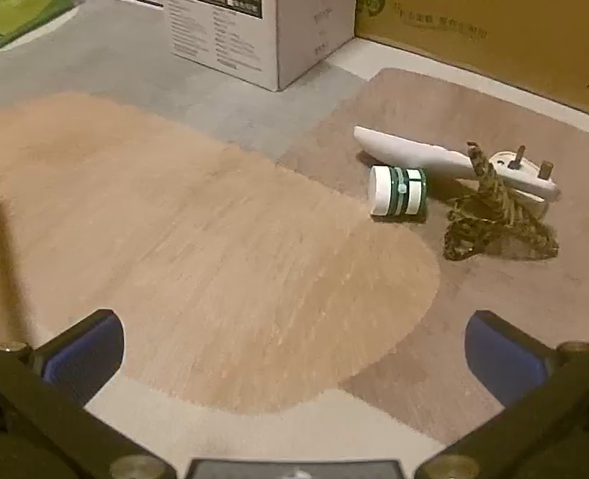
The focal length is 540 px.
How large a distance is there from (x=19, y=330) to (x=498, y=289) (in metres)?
0.282

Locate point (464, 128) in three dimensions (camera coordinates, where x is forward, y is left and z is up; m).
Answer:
(0.412, -0.138, 0.088)

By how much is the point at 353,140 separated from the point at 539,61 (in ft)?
0.636

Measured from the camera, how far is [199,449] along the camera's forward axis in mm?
241

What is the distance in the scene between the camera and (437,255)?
32.5 cm

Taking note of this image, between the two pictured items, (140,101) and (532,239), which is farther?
(140,101)

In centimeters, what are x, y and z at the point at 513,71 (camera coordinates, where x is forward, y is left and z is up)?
(44.7, -20.2, 15.0)

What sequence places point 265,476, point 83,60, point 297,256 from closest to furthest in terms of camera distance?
point 265,476
point 297,256
point 83,60

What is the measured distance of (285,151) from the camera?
0.390 meters

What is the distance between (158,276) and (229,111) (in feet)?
0.561

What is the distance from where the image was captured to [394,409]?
0.257 m

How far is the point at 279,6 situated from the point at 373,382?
28.3cm

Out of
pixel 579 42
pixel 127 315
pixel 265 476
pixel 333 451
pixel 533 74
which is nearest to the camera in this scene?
pixel 265 476

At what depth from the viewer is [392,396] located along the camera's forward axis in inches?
10.30

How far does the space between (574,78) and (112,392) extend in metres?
0.437

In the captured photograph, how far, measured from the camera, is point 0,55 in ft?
1.621

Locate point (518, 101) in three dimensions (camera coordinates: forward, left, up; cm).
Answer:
(44.3, -20.2, 12.1)

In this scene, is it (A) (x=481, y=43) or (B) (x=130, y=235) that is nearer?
(B) (x=130, y=235)

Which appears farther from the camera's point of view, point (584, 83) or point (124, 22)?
point (124, 22)

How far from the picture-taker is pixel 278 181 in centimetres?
36.8

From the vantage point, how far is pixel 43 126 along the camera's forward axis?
408 mm

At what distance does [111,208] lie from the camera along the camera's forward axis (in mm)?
348

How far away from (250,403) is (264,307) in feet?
0.193
